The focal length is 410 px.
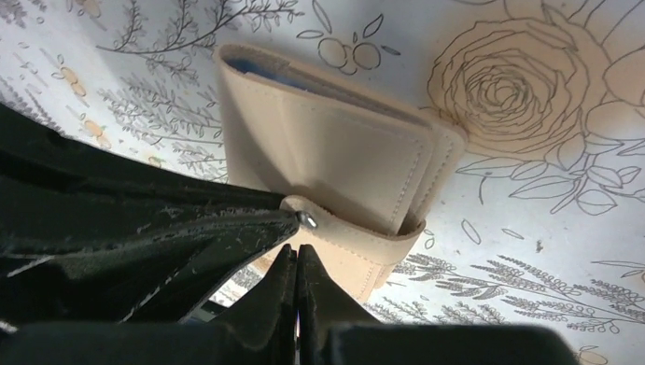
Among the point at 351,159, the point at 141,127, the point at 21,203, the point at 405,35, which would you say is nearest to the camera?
the point at 21,203

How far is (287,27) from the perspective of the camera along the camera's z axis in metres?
0.120

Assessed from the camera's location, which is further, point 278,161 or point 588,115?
point 278,161

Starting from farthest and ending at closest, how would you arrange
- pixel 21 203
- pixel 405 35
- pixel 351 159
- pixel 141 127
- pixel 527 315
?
pixel 141 127 → pixel 527 315 → pixel 351 159 → pixel 405 35 → pixel 21 203

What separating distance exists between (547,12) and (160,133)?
0.166 metres

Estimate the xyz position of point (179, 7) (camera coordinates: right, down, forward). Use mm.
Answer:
(-47, -58, 133)

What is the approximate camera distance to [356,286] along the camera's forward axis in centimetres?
17.6

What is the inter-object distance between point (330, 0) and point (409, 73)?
28mm

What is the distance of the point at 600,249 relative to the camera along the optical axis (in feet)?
0.414

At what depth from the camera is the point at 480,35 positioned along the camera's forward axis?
0.098 meters

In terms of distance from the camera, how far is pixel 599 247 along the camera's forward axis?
0.126 metres

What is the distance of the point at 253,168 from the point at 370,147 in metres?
0.051

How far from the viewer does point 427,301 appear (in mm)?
193

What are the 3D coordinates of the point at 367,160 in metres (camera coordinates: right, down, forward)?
(0.013, -0.007, 0.125)

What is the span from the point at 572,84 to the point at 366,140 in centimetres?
5.2

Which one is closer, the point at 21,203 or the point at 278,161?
the point at 21,203

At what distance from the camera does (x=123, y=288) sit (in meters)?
0.119

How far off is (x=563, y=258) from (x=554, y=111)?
5.7cm

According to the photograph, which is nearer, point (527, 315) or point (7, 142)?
point (7, 142)

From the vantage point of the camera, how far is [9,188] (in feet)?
0.271

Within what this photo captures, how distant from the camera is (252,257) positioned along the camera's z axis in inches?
5.82

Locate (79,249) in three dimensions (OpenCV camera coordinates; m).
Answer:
(-0.055, 0.015, 0.088)

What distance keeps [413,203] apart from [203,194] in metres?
0.069
